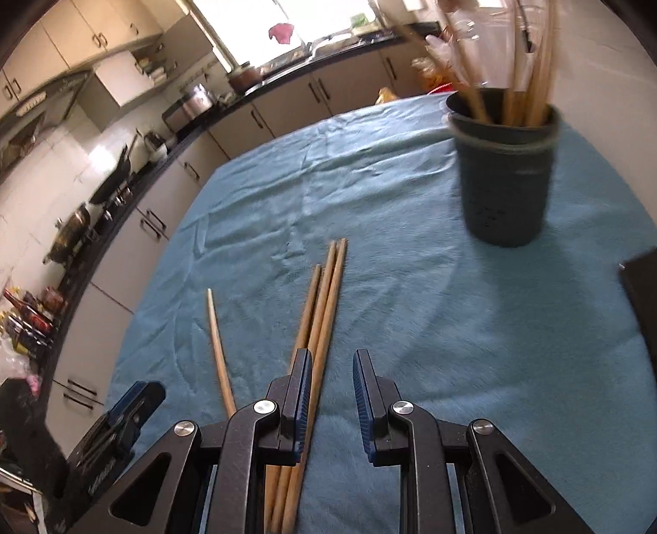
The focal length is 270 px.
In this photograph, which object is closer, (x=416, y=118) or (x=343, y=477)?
(x=343, y=477)

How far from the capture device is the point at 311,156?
0.386 meters

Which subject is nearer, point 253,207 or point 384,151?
point 384,151

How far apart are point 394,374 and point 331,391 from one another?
43 millimetres

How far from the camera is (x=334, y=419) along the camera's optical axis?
14.7 cm

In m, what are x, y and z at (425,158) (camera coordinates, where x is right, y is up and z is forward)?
(0.110, 0.126, 0.271)

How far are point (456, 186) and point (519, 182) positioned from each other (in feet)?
0.347

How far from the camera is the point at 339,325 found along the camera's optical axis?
7.45 inches

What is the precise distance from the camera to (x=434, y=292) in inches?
6.85

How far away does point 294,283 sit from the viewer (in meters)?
0.234

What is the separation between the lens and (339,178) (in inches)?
12.28

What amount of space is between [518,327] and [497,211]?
78 mm

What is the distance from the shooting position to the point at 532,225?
0.148 meters

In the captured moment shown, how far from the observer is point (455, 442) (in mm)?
60

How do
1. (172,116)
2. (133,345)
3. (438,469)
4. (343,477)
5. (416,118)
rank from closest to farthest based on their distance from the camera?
1. (438,469)
2. (343,477)
3. (133,345)
4. (416,118)
5. (172,116)

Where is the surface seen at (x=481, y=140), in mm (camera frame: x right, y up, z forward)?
(85, 73, 119)

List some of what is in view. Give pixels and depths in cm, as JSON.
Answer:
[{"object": "dark cylindrical chopstick holder", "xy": [504, 171], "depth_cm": 12.3}]

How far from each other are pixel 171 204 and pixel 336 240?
1.183 metres
